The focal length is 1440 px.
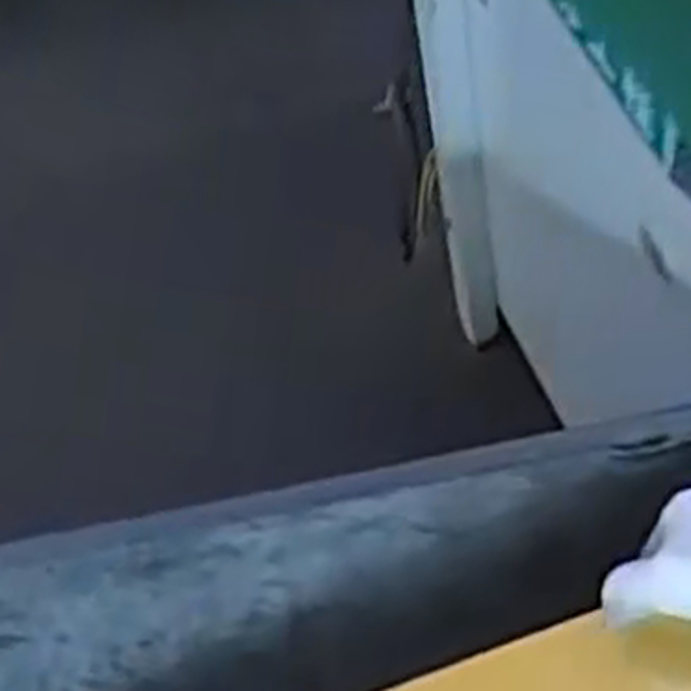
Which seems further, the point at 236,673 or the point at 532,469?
the point at 236,673

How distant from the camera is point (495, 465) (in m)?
0.843

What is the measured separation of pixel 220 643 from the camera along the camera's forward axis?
0.916m

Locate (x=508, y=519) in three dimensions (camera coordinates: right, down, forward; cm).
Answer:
(9.9, 10.6, 86.9)

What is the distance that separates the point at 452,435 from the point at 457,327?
249 millimetres

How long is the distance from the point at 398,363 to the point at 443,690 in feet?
3.809

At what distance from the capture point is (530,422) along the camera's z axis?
6.367 feet

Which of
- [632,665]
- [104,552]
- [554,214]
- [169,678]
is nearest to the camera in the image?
[632,665]

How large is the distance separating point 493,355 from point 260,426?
0.334m

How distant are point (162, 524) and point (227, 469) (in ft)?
3.762

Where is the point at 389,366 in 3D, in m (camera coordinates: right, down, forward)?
(0.056, 0.027, 1.837)

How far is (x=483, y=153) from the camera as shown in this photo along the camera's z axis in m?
1.593

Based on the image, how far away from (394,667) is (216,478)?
105.4 cm

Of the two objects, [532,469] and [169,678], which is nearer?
[532,469]

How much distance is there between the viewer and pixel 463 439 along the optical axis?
1966 mm

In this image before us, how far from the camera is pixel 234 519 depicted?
33.19 inches

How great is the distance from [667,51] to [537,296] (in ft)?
1.923

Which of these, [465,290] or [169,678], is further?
[465,290]

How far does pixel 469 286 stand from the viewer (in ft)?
5.623

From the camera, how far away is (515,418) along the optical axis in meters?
1.934

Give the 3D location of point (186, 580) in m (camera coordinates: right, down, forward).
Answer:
(-0.096, 0.142, 0.868)

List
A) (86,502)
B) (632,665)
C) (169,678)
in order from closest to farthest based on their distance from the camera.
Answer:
(632,665)
(169,678)
(86,502)

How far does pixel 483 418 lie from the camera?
6.339 ft
